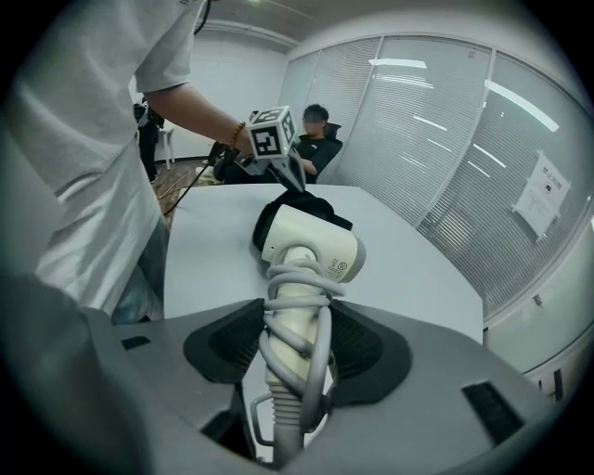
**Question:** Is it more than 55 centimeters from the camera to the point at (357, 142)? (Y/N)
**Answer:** Y.

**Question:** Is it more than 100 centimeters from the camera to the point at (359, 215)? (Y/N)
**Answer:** N.

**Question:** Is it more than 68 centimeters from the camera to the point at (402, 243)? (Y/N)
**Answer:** N.

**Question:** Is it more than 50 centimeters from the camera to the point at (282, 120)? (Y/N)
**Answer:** N.

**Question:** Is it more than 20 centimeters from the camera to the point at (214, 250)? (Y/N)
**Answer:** Y.

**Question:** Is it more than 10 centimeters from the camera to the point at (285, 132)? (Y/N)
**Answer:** Y.

